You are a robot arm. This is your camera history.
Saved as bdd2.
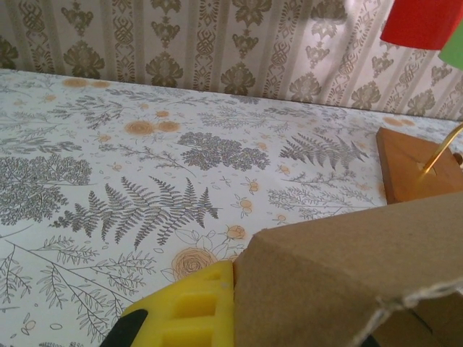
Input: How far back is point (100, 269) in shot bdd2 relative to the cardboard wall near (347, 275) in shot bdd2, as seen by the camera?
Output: The gap is 18.2cm.
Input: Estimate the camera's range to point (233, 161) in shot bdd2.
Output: About 37.9cm from the camera.
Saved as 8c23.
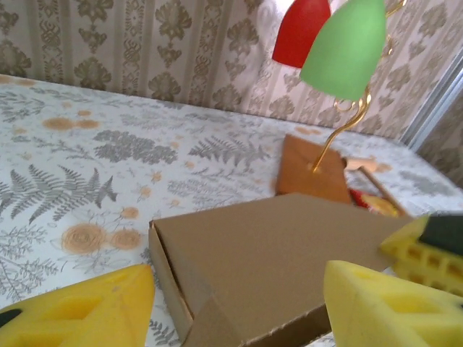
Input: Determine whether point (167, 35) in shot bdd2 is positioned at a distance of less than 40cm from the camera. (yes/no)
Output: no
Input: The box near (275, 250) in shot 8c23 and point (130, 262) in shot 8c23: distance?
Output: Estimated: 15.3cm.
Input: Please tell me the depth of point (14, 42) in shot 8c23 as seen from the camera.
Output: Estimated at 50.5cm.
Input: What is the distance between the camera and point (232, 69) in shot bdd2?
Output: Maybe 54.0cm.
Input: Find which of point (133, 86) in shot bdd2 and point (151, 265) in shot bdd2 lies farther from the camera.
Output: Point (133, 86) in shot bdd2 lies farther out.
